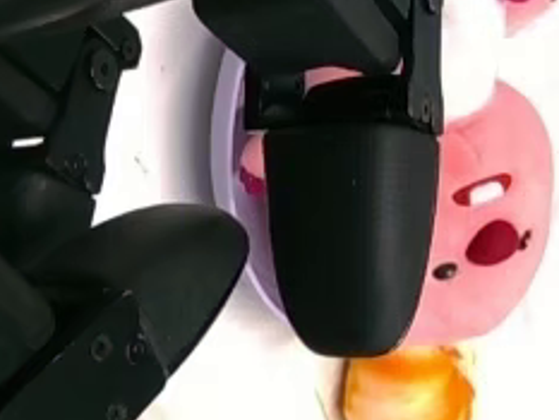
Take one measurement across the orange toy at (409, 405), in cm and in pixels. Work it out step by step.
Actual span ≈ 7.5 cm
Opposite edges: (337, 405), (473, 405)
Apparent span = 473 - 337 = 136 px
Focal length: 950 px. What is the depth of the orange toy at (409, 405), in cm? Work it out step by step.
Depth = focal length × actual span / apparent span = 950 × 7.5 / 136 = 52.4 cm
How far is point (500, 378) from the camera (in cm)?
64.9
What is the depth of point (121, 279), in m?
0.113
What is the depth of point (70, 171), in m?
0.120
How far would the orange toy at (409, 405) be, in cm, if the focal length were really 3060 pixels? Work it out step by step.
Depth = focal length × actual span / apparent span = 3060 × 7.5 / 136 = 168.8 cm
